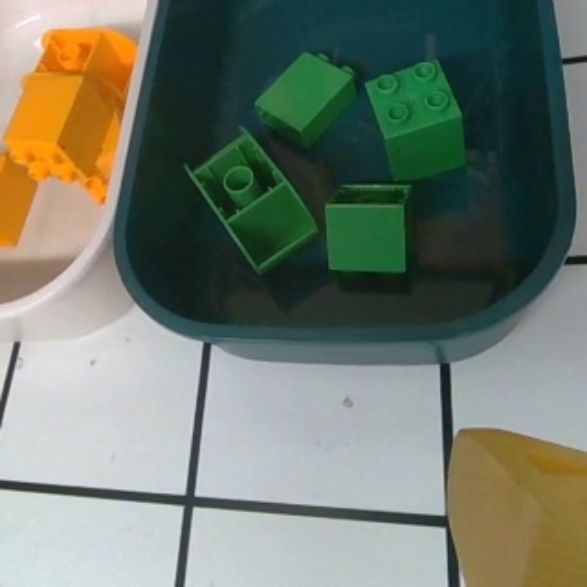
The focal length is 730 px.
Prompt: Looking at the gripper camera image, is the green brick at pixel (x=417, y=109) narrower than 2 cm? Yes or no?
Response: no

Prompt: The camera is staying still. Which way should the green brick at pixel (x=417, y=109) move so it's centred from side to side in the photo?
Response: left

